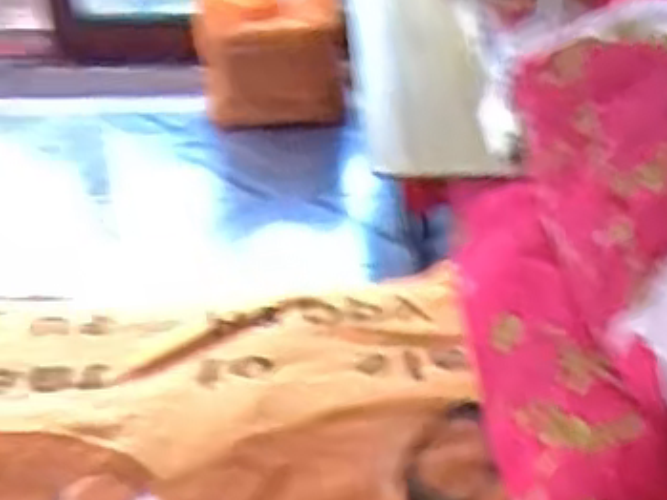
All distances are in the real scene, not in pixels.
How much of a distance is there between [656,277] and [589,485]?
9.03 inches

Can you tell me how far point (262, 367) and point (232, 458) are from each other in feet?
0.581

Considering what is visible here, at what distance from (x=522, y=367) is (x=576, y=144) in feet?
0.904

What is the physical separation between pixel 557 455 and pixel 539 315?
247 mm

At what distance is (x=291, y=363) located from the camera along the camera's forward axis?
5.026 ft

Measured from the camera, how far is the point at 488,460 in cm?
132.8

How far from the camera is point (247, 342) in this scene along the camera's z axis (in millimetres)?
1560

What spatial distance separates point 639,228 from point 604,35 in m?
0.346

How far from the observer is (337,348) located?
156.4 cm

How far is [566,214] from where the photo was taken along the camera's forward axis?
4.470 ft

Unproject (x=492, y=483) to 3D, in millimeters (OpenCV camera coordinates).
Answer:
(183, 271, 1279)

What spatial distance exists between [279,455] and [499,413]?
28.9cm

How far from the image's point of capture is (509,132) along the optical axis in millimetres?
2181

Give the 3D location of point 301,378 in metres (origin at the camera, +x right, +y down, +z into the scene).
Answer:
(-0.043, 0.173, 1.514)

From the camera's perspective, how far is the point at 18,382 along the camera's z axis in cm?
153.3

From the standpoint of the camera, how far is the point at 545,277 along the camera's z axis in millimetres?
1371

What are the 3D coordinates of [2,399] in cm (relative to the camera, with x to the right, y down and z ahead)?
(-42.0, 19.5, 150.6)

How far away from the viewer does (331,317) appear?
1617 mm
